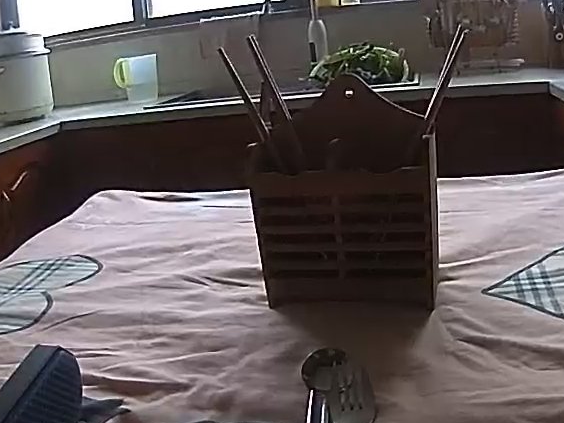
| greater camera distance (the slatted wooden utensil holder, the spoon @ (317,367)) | The slatted wooden utensil holder |
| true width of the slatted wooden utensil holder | 15 cm |
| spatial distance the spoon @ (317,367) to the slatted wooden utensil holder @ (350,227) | 13 cm |
